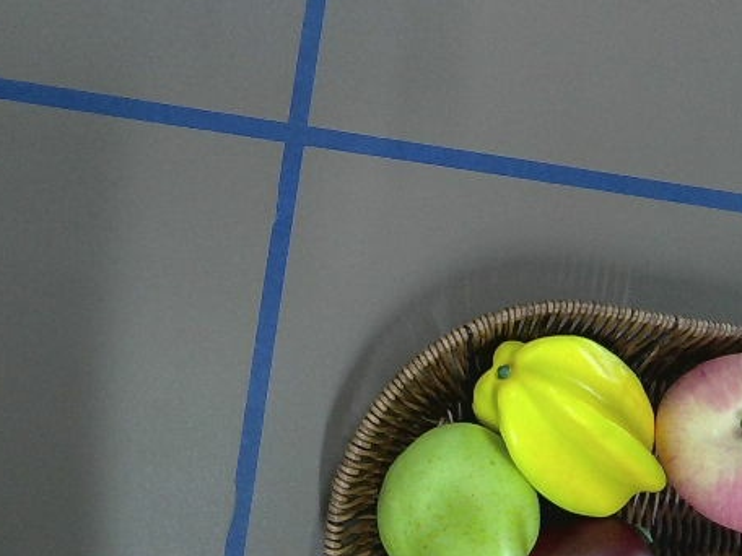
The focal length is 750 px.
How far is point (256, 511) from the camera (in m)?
0.382
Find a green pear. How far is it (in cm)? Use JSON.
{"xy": [458, 511], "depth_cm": 32.1}
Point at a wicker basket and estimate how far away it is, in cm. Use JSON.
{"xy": [659, 347], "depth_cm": 37.4}
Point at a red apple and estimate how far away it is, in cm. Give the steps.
Location: (733, 421)
Edges: (733, 355), (733, 529)
Apparent size = 529 - 355 = 174 px
Actual size ≈ 7.9 cm
Depth = focal length * actual size / apparent size = 750 * 7.9 / 174 = 34.1 cm
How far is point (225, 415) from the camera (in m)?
0.380
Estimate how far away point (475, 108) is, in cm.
39.1
